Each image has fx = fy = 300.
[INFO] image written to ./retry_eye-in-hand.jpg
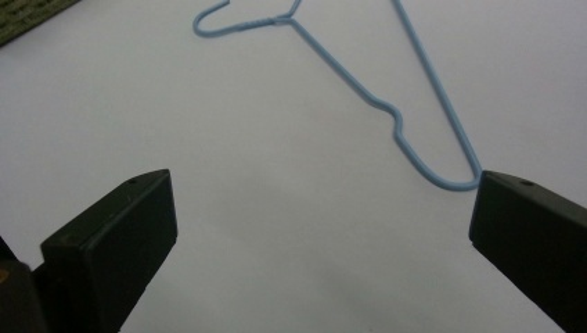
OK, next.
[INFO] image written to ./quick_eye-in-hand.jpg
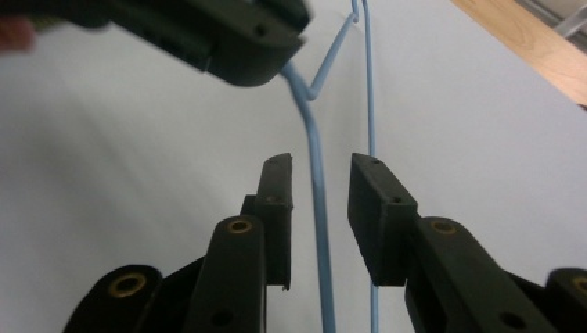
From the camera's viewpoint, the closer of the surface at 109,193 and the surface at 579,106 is the surface at 109,193.
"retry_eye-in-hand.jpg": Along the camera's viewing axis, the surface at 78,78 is twenty-nine centimetres out.
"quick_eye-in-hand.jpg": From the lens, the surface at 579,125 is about twenty-seven centimetres away.
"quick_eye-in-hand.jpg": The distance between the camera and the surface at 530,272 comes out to twenty-two centimetres.
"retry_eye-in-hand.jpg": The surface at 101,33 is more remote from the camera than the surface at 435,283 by seventeen centimetres.
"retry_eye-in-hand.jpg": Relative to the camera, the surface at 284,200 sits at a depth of nineteen centimetres.
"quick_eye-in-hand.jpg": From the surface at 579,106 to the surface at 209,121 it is thirty-six centimetres.
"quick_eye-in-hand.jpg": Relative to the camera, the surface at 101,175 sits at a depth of twenty-two centimetres.
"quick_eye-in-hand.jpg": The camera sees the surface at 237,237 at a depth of seven centimetres.
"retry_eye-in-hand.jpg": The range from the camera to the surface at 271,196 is twenty centimetres.
